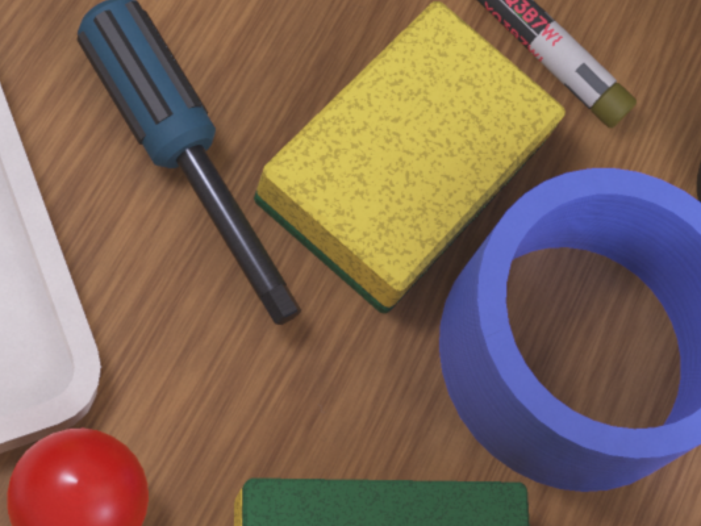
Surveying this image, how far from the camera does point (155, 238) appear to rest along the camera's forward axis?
50.2 centimetres

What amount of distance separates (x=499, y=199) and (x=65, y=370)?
0.158 metres

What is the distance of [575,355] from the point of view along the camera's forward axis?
1.691 feet

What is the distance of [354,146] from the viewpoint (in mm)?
497

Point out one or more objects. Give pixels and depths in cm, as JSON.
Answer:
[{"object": "marker", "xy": [533, 26], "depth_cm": 54.1}, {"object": "sponge", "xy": [407, 155], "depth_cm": 50.0}, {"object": "screwdriver", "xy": [175, 130], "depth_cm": 49.0}]

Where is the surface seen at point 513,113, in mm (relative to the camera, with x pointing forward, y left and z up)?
(512, -54, 50)

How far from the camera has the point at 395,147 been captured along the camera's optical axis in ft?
1.639

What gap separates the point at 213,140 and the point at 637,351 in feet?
0.523

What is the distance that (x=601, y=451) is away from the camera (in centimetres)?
45.4

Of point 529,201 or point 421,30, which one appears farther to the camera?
point 421,30

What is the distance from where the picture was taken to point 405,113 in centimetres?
50.5

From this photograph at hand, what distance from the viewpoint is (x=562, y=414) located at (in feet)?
1.495

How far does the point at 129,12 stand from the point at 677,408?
8.71 inches

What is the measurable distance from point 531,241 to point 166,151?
0.123m

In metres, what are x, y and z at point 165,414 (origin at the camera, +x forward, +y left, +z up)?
(0.482, 0.057, -0.047)

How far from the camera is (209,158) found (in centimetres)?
49.9
